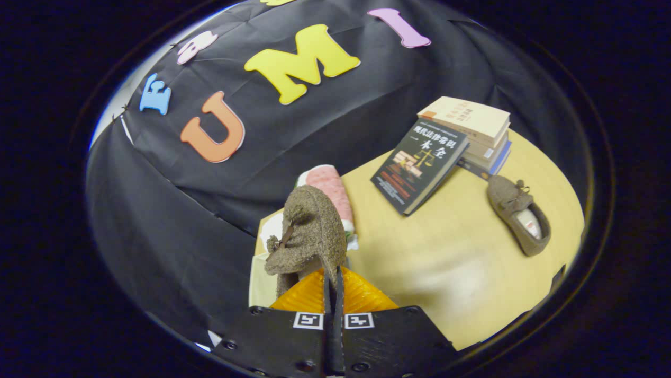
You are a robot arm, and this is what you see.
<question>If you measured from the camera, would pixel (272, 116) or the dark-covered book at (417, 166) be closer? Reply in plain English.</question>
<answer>It's the dark-covered book at (417, 166).</answer>
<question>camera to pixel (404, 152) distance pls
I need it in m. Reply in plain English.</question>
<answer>Close to 0.443 meters.</answer>
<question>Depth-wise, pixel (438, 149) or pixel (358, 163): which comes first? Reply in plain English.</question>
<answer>I'd say pixel (438, 149).</answer>
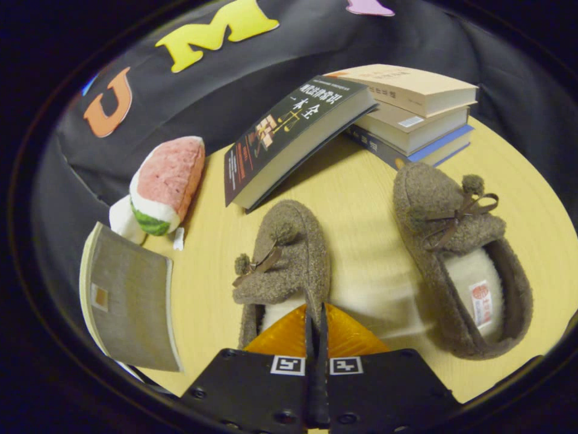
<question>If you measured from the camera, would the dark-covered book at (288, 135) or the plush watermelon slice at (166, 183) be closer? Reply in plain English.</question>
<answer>It's the dark-covered book.</answer>
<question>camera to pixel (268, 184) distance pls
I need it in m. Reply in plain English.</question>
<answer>Close to 0.275 meters.</answer>
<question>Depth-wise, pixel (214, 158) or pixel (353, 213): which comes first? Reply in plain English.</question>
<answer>I'd say pixel (353, 213).</answer>
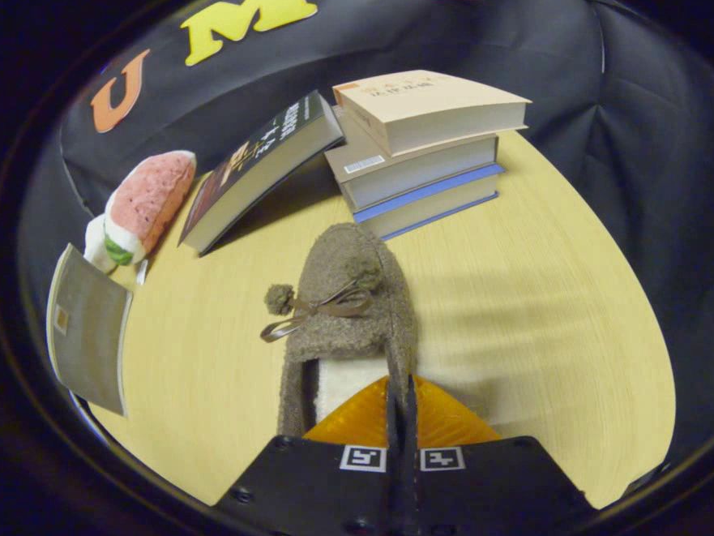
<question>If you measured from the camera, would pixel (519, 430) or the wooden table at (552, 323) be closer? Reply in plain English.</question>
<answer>It's pixel (519, 430).</answer>
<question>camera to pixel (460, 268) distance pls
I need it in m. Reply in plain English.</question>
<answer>Close to 0.222 meters.</answer>
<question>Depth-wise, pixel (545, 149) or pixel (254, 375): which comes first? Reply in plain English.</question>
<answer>I'd say pixel (254, 375).</answer>
